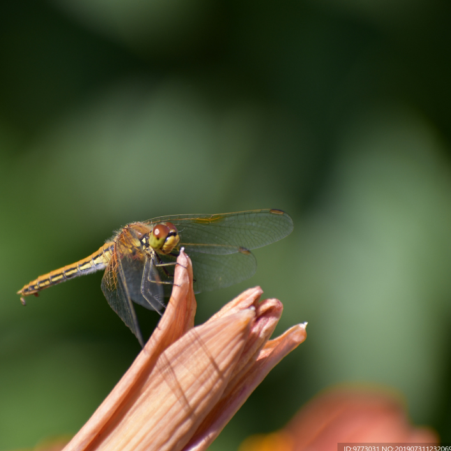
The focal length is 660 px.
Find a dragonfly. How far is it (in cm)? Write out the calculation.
Location: (161, 249)
Edge pixels: (22, 298), (292, 226)
Size in pixels = sqrt((292 - 22)^2 + (298 - 226)^2) = 279 px
True size: about 5.1 cm
Depth = focal length * true size / size in pixels = 660 * 5.1 / 279 = 12.1 cm
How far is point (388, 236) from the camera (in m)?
0.158
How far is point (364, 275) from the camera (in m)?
0.156
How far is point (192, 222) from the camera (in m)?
0.123
